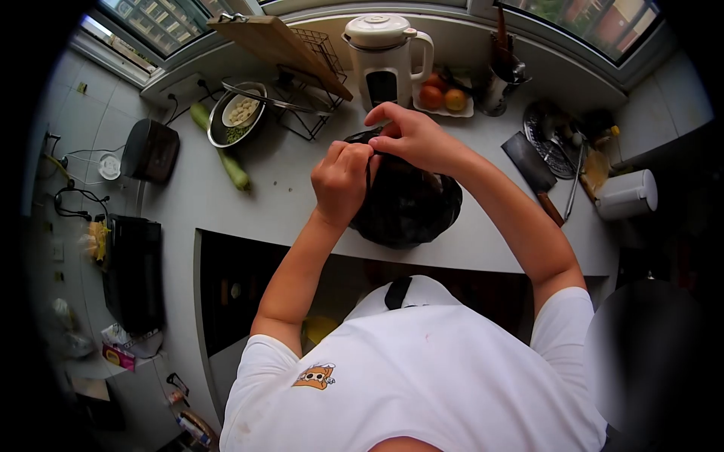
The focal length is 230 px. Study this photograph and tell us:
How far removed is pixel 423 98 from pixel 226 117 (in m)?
0.655

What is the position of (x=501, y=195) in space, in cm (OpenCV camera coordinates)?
(14.5, -3.3, 23.9)

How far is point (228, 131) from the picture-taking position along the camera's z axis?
0.669 meters

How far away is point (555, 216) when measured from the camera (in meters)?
0.525

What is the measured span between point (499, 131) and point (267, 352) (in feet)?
2.495

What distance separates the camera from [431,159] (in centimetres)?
24.7

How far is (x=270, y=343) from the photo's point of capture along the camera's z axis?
267mm

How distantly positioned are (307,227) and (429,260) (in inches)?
12.48

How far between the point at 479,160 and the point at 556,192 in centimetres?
52.8

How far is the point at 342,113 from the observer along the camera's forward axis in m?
0.629

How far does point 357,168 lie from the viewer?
0.262 metres

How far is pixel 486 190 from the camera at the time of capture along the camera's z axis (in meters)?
0.248

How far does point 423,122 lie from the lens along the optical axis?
24.9 centimetres

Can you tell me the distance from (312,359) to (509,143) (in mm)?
706

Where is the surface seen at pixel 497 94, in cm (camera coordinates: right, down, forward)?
(33.7, -36.0, 50.6)

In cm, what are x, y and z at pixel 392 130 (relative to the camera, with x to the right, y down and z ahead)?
(2.2, -12.8, 29.8)

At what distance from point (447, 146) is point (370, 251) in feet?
1.218

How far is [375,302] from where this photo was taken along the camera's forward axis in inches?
16.20
